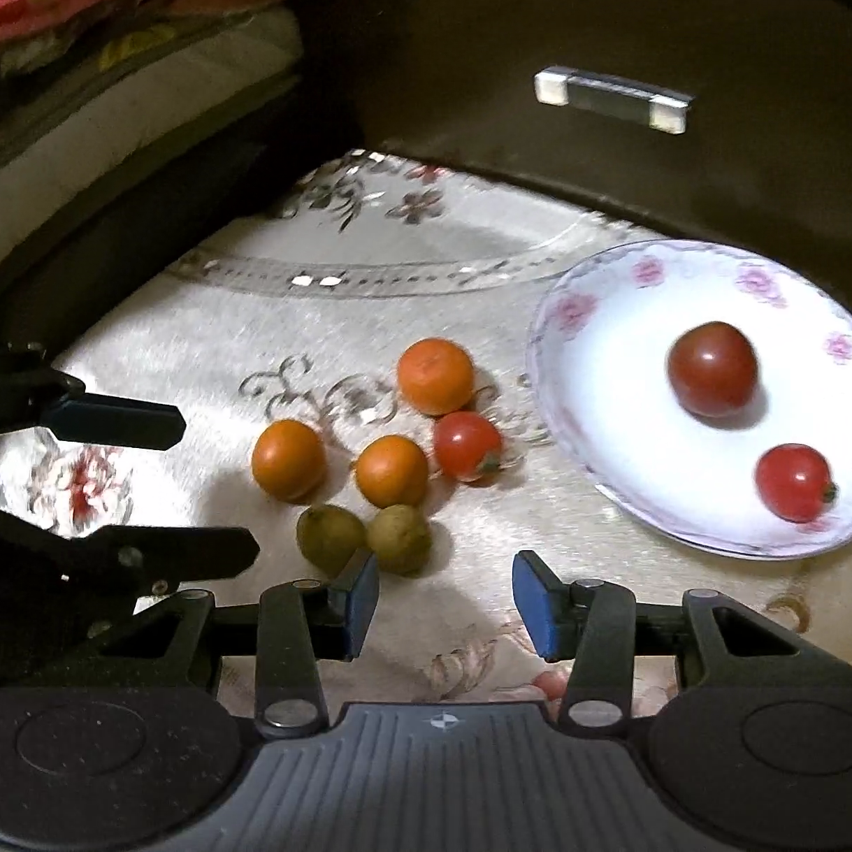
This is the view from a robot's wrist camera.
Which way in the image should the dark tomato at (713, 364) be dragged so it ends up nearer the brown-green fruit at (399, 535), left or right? Left
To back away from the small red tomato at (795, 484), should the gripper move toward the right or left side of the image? Left
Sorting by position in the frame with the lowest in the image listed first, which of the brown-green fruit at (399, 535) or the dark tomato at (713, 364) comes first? The brown-green fruit
